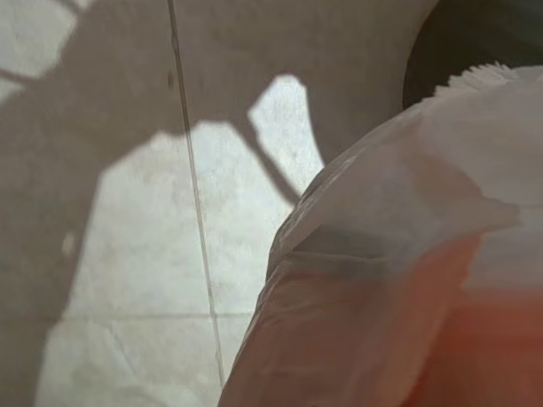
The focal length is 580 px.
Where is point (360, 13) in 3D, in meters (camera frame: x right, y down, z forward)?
(0.056, -0.118, 0.363)

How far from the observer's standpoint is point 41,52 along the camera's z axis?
1.282 feet

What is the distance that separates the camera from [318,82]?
1.259ft

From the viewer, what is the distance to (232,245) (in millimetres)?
439

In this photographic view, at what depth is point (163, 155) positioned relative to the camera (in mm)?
414

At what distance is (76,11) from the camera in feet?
1.242

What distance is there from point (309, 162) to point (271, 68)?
0.229 feet

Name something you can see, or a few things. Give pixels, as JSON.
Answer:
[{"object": "bag", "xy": [523, 253]}]

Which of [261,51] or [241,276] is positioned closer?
[261,51]

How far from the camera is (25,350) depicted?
0.499m

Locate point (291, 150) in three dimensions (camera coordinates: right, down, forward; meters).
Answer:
(0.014, -0.037, 0.404)

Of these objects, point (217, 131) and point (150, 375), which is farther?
point (150, 375)

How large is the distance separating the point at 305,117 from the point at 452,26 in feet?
0.356

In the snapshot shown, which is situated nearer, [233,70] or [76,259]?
[233,70]

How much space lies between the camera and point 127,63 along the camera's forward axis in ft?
1.277

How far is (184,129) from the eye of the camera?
404mm

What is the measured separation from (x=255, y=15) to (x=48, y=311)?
0.292 metres

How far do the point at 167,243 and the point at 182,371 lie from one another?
0.126 metres
